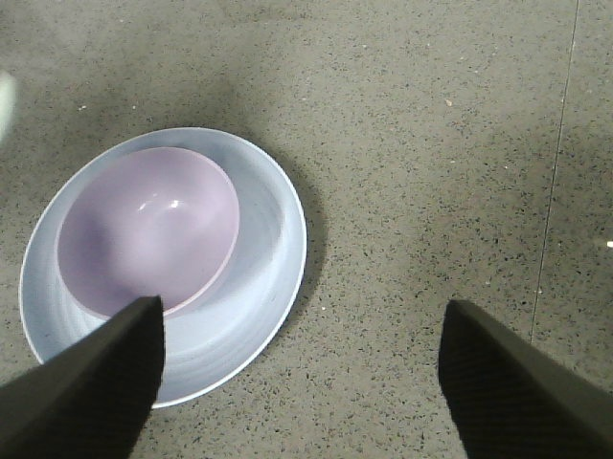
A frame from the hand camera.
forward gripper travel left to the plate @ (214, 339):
18.8 cm
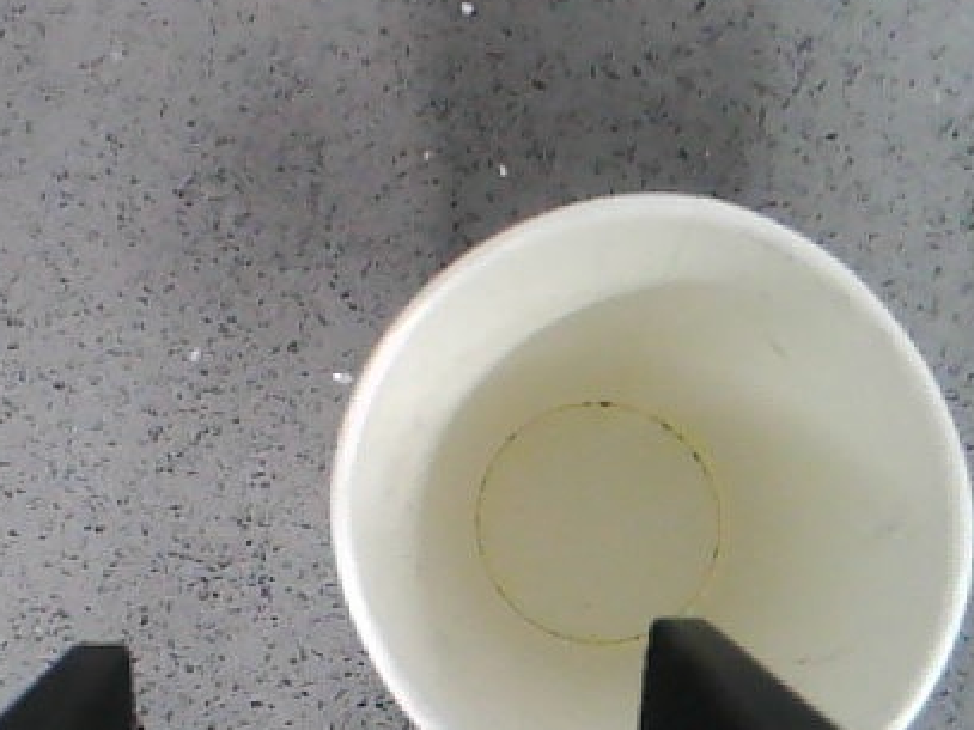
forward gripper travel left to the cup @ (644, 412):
16.8 cm
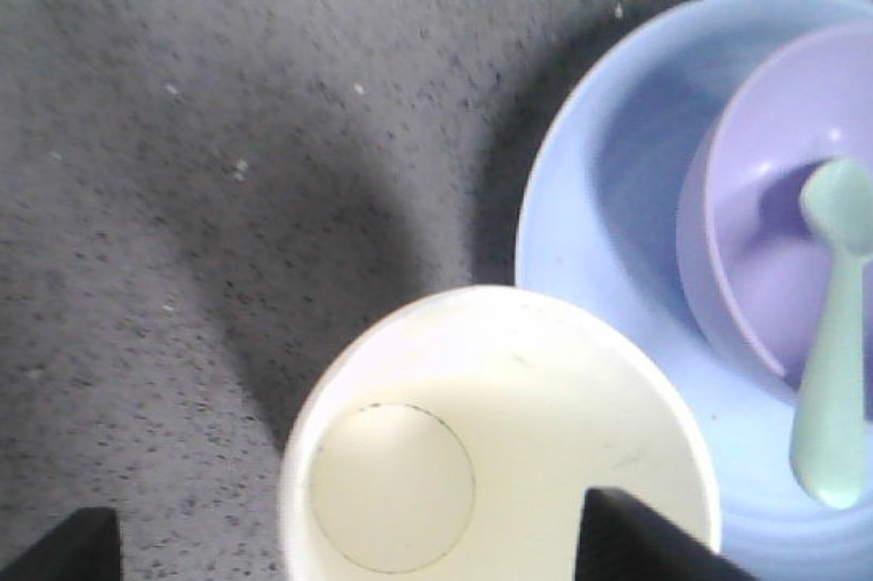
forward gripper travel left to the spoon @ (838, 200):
18.5 cm
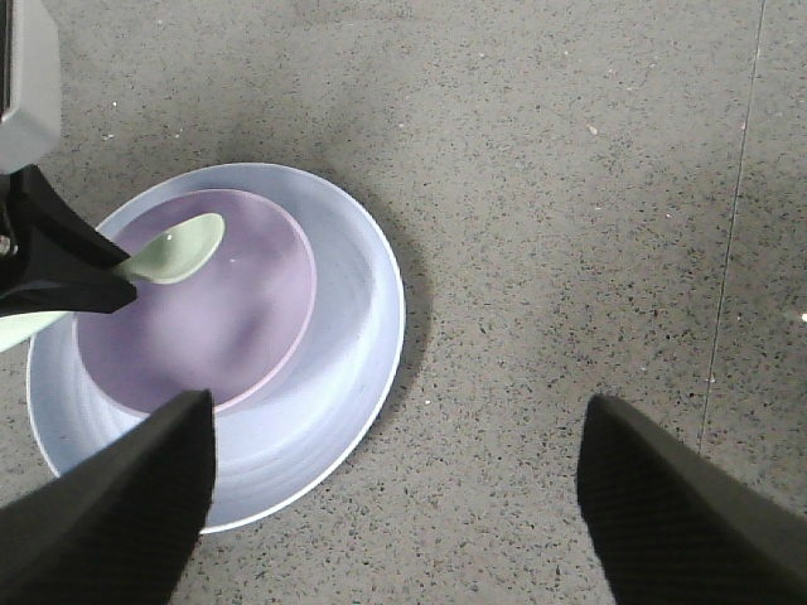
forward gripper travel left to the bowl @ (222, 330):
24.5 cm
